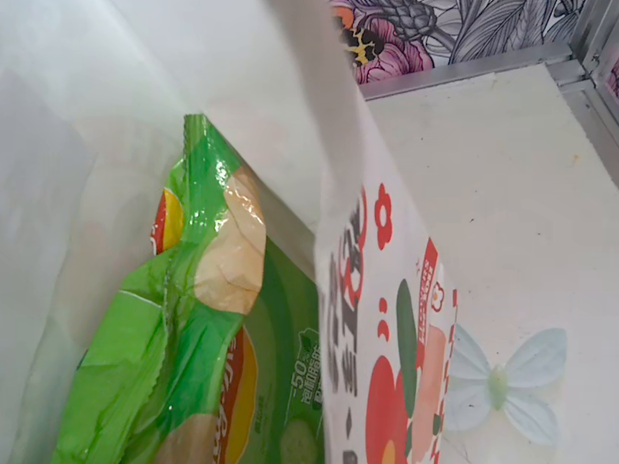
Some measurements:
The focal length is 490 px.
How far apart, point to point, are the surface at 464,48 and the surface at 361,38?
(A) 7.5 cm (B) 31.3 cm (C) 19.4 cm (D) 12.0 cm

D

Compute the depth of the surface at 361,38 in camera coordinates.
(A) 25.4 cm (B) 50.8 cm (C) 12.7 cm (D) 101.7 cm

B

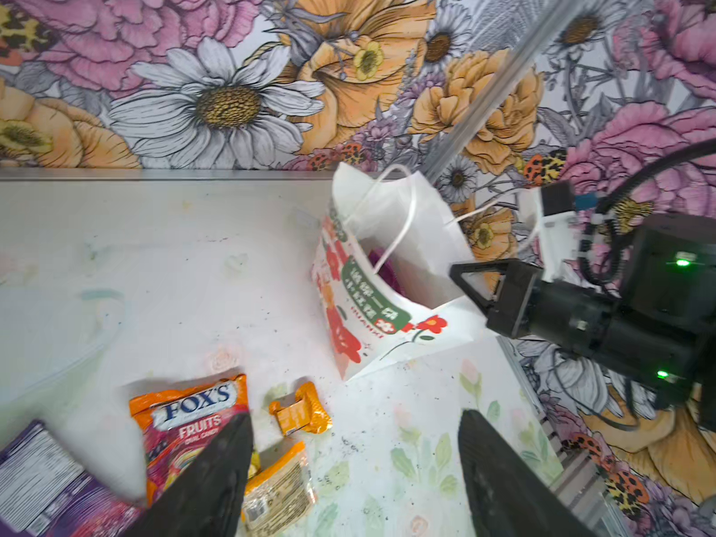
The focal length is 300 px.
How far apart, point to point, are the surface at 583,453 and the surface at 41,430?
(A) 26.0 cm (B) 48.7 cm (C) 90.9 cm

C

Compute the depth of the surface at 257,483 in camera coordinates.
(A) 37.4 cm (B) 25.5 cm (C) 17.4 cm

A

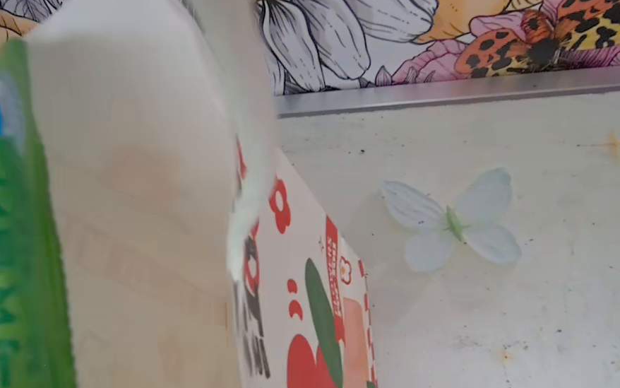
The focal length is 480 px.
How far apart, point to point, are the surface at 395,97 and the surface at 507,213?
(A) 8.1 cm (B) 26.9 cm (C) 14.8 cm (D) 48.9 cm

C

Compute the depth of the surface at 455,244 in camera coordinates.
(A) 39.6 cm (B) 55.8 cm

A

